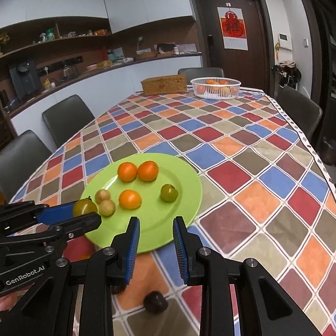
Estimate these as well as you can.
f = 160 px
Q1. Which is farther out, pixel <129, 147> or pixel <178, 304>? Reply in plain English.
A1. Looks like pixel <129, 147>.

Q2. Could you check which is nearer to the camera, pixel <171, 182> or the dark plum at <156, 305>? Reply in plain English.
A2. It's the dark plum at <156, 305>.

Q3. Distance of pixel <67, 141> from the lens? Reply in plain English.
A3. I'd say 556 mm.

